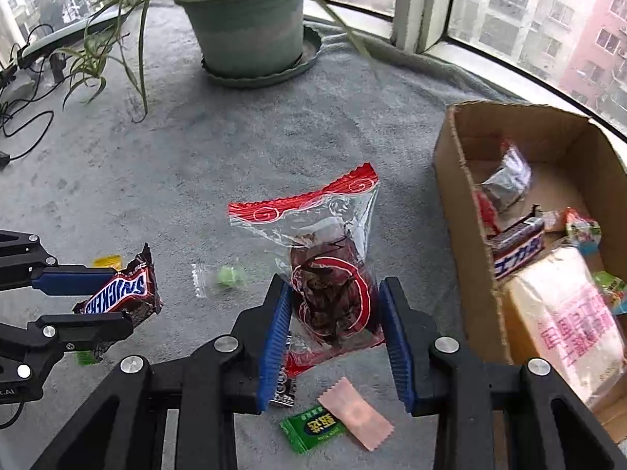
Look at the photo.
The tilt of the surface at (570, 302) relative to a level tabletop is 11°.
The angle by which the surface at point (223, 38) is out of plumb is 8°.
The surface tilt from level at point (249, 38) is 84°.
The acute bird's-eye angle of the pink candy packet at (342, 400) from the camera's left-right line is 51°.
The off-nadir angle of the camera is 27°.
